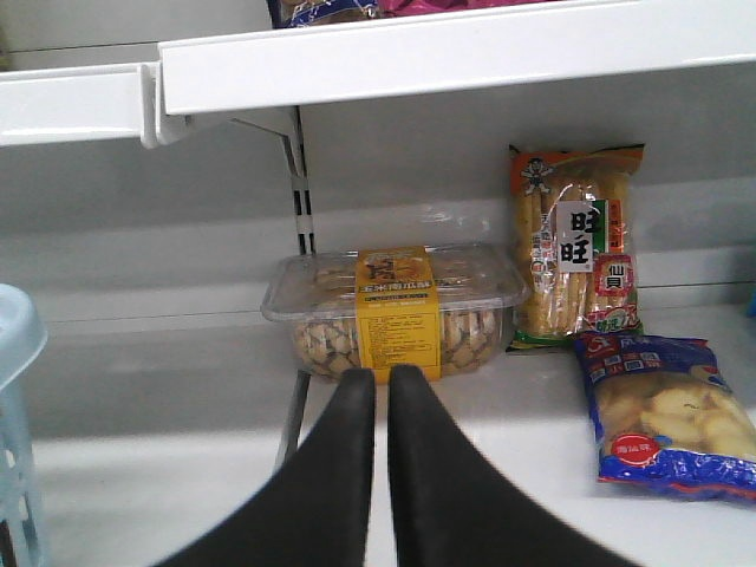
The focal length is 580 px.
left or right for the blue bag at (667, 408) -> Right, judging by the image.
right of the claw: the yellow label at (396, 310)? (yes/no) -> Yes
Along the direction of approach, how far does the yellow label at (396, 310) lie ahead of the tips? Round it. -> Approximately 35 cm.
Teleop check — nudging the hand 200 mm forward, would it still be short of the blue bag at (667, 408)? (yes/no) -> Yes
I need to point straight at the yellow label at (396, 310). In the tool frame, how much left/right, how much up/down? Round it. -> Move 2 cm right and 14 cm down.
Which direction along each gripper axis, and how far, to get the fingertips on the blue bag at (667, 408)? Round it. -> You'd move 21 cm right, 18 cm down and 26 cm forward.
